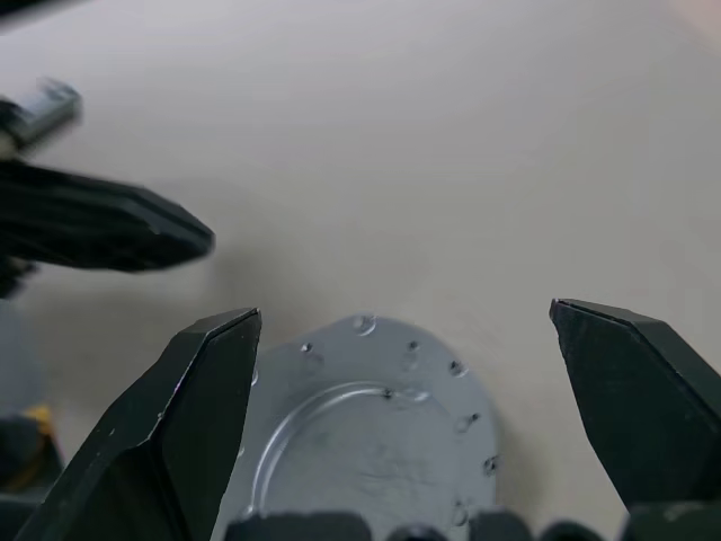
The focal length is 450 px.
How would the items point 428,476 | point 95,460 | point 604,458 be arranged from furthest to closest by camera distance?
point 428,476, point 604,458, point 95,460

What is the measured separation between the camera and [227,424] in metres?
0.08

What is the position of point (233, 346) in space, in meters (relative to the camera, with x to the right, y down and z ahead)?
(-0.023, 0.015, 0.085)

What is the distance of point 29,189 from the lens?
0.15 meters

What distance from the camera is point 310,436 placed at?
0.17 metres

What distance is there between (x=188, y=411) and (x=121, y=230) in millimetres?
114

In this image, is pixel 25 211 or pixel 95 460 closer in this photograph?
pixel 95 460

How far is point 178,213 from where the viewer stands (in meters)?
0.17

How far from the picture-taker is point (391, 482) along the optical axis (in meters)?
0.15

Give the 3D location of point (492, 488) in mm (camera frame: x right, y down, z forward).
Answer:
(42, 66, 132)

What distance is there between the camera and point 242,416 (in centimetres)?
9.0

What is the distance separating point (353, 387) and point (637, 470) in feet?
0.37

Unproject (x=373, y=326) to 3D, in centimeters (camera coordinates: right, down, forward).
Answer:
(0.8, 2.4, 18.7)

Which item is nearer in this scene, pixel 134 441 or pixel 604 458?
pixel 134 441

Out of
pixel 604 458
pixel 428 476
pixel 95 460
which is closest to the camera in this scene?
pixel 95 460

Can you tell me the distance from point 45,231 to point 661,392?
0.18 metres

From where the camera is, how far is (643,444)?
0.07m

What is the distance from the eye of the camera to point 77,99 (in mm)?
190

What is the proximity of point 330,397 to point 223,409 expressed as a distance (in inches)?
3.95

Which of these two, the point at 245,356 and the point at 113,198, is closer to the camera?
the point at 245,356

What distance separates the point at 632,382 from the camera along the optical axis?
7.3 centimetres

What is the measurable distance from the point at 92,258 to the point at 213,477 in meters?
0.12
